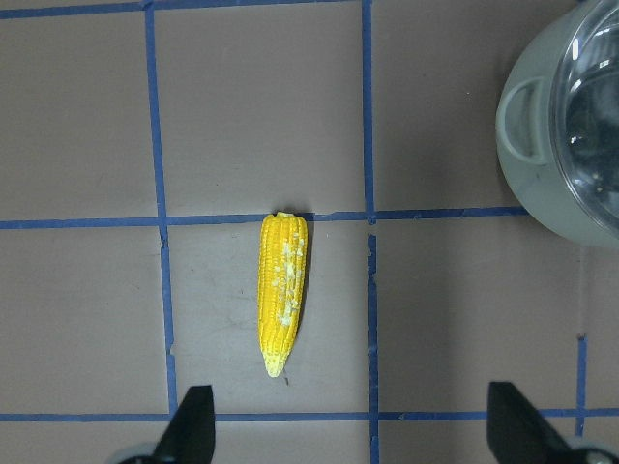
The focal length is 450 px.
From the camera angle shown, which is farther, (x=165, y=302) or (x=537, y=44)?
(x=165, y=302)

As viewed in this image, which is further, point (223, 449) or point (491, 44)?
point (223, 449)

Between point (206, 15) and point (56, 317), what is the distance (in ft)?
1.272

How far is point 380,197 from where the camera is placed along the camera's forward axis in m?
0.503

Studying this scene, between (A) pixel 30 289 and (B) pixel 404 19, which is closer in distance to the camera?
(B) pixel 404 19

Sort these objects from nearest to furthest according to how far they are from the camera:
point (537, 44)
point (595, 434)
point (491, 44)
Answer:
point (537, 44) < point (491, 44) < point (595, 434)

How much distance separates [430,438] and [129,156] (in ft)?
1.573

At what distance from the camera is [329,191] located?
50.5 centimetres

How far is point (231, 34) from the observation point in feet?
1.610

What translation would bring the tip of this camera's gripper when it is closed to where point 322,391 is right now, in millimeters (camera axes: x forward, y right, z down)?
(368, 0, 129)

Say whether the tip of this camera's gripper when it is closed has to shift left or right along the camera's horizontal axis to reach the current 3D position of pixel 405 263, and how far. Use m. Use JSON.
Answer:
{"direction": "right", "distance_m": 0.094}

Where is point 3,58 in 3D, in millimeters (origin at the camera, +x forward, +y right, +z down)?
(501, -347, -197)

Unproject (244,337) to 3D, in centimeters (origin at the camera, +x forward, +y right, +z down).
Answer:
(52.5, -7.9, 12.2)

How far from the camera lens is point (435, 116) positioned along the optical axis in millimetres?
492

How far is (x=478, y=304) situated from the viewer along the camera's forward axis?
0.512 m

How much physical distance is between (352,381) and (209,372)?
0.555 ft

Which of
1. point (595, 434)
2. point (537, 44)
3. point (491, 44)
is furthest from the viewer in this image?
point (595, 434)

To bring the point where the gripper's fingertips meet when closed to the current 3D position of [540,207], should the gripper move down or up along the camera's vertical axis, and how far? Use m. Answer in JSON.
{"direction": "up", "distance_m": 0.083}

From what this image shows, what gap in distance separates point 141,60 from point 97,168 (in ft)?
0.431

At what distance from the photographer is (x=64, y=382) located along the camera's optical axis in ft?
1.764

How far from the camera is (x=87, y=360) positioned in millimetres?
534

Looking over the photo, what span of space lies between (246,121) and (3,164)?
0.285m

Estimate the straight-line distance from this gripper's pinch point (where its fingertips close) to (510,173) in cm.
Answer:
36.0

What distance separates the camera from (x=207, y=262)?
1.698 feet

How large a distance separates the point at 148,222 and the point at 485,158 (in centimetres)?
38.6

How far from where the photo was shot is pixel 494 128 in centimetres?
49.1

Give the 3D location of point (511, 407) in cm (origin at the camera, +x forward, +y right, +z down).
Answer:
(12.8, 5.7, 5.0)
